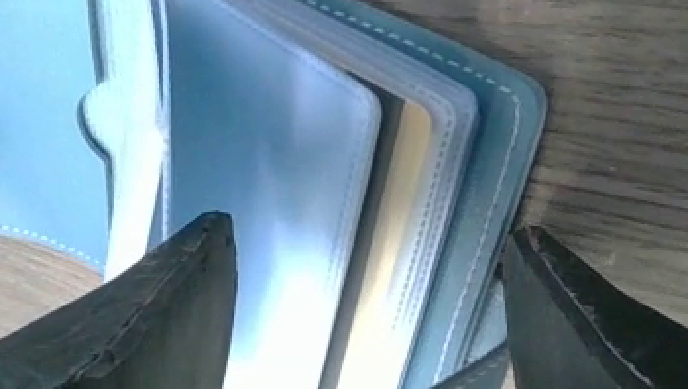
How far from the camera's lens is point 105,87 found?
0.626 feet

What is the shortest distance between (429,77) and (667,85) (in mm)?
38

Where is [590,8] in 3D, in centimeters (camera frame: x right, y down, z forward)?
(3.9, -2.9, 13.0)

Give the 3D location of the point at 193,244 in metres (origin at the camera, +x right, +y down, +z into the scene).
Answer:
(-0.021, 0.007, 0.125)

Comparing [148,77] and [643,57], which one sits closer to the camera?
[643,57]

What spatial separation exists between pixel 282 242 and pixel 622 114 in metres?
0.07

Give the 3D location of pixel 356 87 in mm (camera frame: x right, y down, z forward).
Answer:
(2, -18, 141)

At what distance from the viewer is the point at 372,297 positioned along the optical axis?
6.25 inches

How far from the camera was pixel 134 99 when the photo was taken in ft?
0.61

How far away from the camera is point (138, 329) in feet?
0.31

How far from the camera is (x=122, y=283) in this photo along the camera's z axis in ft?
0.36

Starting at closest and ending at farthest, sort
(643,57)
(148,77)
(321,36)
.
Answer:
(643,57) → (321,36) → (148,77)

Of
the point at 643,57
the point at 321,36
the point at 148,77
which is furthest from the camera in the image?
the point at 148,77

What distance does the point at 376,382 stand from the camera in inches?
6.49

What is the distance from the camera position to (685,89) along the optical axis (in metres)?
0.13

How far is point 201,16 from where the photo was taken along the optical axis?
0.15m

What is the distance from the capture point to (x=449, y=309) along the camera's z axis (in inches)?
6.14

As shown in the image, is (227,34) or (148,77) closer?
(227,34)

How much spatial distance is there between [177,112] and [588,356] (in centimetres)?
10.1

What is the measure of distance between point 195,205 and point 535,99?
7.1 cm

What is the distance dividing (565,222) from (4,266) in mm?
195

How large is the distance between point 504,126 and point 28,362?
0.279 ft
